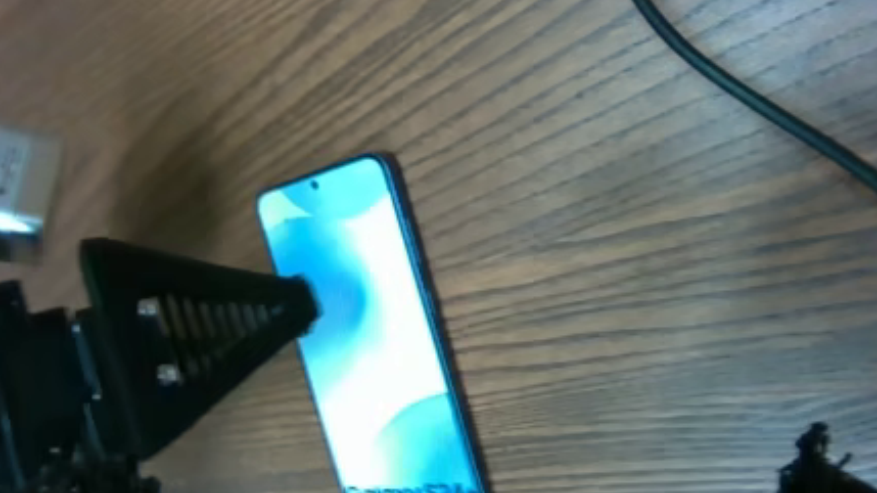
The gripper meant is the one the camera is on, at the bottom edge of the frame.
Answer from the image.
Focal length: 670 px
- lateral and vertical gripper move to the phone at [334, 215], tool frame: Left by 5.5 centimetres, down by 3.3 centimetres.
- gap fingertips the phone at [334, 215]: 19.6 centimetres.
